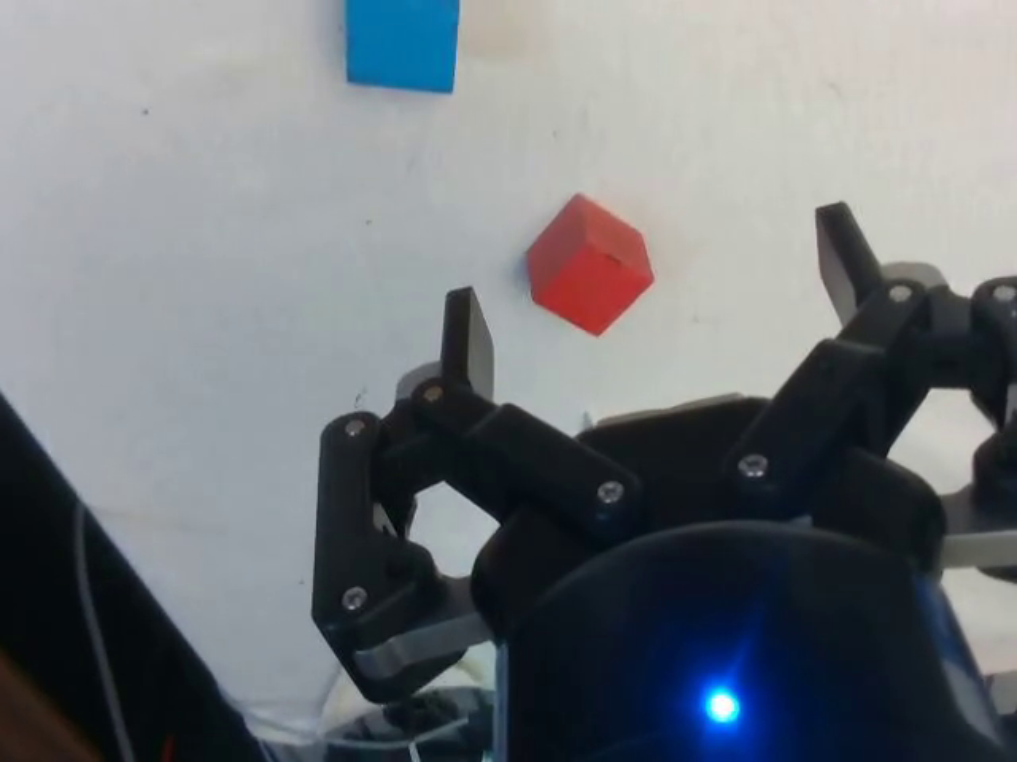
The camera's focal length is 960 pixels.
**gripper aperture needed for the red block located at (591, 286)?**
About 2.7 inches, judging by the image.

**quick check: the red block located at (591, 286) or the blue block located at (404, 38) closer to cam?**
The blue block, by the look of it.

